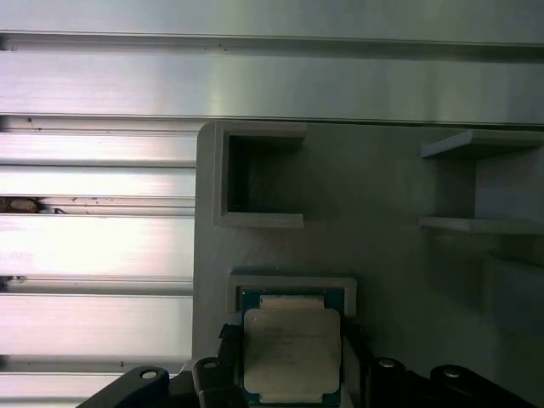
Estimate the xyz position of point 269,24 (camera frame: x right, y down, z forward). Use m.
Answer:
(-0.001, -0.090, 0.163)

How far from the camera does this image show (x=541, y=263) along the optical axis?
0.163 metres

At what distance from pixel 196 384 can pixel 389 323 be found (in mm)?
103

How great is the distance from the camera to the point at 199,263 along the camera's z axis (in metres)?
0.160

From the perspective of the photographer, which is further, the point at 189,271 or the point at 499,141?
the point at 189,271

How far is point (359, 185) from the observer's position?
0.526 ft

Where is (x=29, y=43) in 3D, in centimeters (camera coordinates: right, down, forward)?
(-11.9, -8.1, 16.3)

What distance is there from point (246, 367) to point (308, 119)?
4.61 inches

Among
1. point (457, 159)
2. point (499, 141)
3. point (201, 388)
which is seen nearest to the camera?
point (201, 388)

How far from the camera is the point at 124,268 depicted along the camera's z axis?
166mm

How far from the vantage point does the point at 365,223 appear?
16.1cm

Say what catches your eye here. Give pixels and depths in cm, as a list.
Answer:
- grey holder [383, 213]: 16.1 cm

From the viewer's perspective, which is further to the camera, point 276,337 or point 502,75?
point 502,75

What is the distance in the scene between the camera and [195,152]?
16.5cm

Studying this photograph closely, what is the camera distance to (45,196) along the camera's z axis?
166mm

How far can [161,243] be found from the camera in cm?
16.5

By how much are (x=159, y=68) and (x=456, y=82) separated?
14.7 cm

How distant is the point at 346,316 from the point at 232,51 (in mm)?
137
